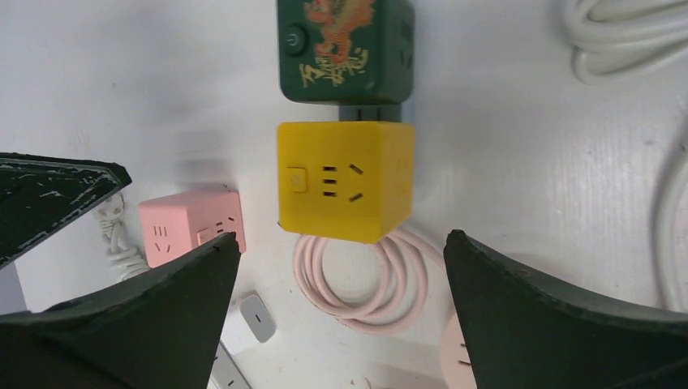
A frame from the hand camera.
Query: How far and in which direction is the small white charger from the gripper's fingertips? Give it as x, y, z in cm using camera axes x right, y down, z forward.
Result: -8.1, 10.0, 15.8
